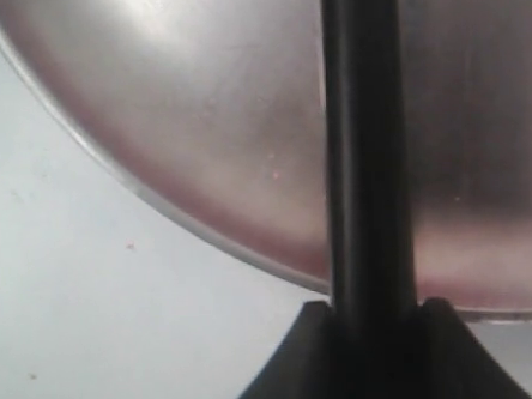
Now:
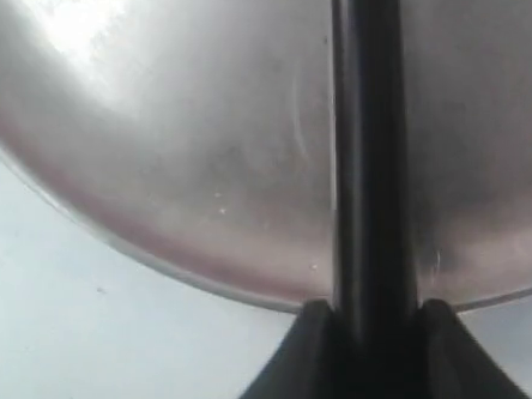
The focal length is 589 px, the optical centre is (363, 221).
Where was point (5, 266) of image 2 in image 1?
[30, 210]
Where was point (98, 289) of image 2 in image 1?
[129, 245]
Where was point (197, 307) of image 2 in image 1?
[234, 276]
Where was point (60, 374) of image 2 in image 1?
[82, 332]
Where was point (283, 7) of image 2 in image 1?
out of view
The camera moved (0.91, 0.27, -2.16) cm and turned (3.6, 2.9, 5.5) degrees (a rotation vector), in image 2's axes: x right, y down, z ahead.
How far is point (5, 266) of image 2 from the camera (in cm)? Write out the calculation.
In image 1: (30, 210)
Lens distortion: small
Corrected for the turn = (30, 210) rotated by (-3.6, -2.9, -5.5) degrees = (-9, 282)
Parallax in y = 282 − 266 = 16 px
Pixels from centre = 282 − 221 = 61 px
Depth = (focal length × move down − pixels from centre × move ahead) / parallax = (589 × 0.27 − 61 × (-2.16)) / 16 = (159.03 − (-131.76)) / 16 = 290.79 / 16 = 18.2 cm
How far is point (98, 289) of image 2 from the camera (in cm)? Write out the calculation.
In image 1: (129, 245)
Lens distortion: small
Corrected for the turn = (129, 245) rotated by (-3.6, -2.9, -5.5) degrees = (98, 308)
Parallax in y = 308 − 289 = 19 px
Pixels from centre = 308 − 221 = 87 px
Depth = (focal length × move down − pixels from centre × move ahead) / parallax = (589 × 0.27 − 87 × (-2.16)) / 19 = (159.03 − (-187.92)) / 19 = 346.95 / 19 = 18.3 cm
